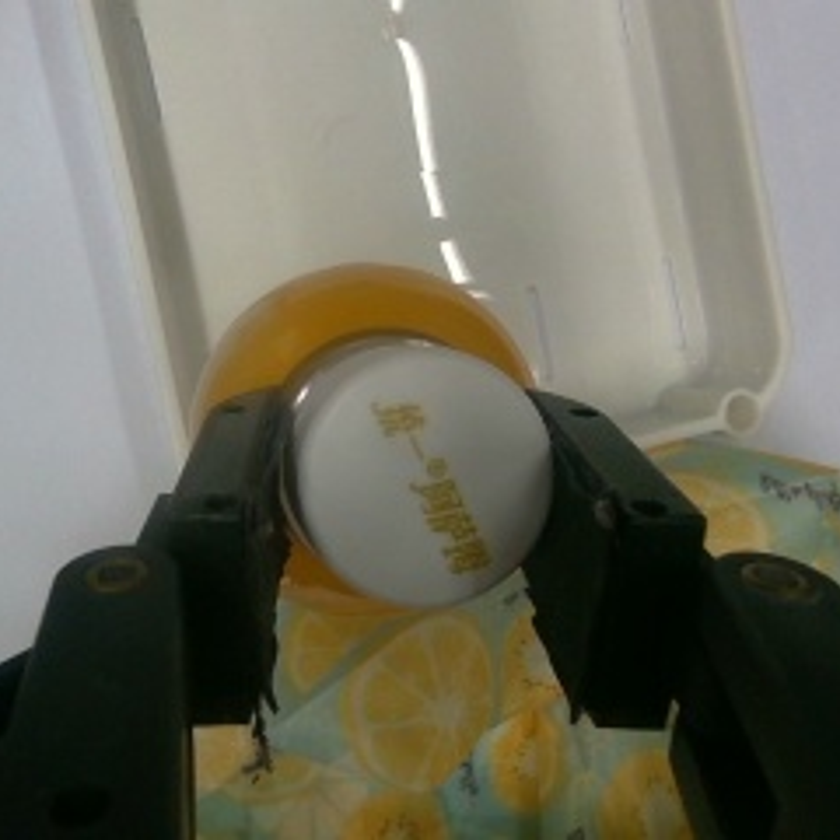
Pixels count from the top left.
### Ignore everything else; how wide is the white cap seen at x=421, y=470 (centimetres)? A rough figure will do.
3 cm

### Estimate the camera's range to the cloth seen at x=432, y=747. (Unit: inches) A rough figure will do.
7 in

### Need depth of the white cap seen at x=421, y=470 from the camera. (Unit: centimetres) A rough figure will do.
9 cm

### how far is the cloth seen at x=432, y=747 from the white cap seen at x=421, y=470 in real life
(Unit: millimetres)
123 mm

